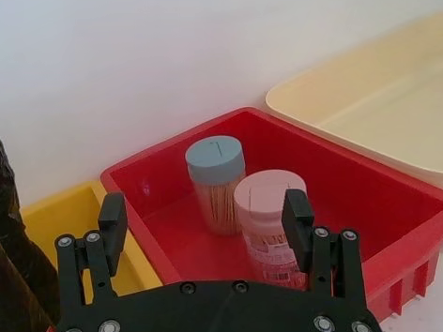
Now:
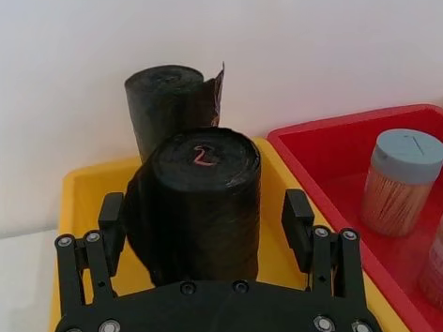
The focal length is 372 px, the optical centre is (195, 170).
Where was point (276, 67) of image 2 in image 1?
[87, 113]
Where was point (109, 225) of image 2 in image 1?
on the gripper
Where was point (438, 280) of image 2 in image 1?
[256, 265]
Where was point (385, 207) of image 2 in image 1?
[214, 211]
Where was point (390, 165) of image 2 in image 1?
[198, 173]
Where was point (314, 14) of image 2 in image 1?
[103, 59]
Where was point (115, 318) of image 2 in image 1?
on the gripper
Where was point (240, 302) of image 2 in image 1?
on the gripper
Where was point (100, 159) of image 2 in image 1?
out of view
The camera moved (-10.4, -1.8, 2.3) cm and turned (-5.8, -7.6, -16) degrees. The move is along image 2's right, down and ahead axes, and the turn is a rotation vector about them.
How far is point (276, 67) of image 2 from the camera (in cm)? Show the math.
In image 1: (87, 113)
Lens distortion: small
Without the rotation = (87, 113) rotated by (5.8, 7.6, 16) degrees = (161, 55)
Parallax in x = 161 − 276 = -115 px
Pixels from centre = 161 − 195 = -34 px
Depth = (focal length × move right − pixels from centre × move ahead) ÷ parallax = (372 × (-10.4) − (-34) × 2.3) ÷ (-115) = (-3868.8 − (-78.2)) ÷ (-115) = -3790.6 ÷ (-115) = 33.0 cm
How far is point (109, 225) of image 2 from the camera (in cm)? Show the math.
In image 1: it moves with the camera, so can't triangulate
Depth by eye ≈ 15.8 cm
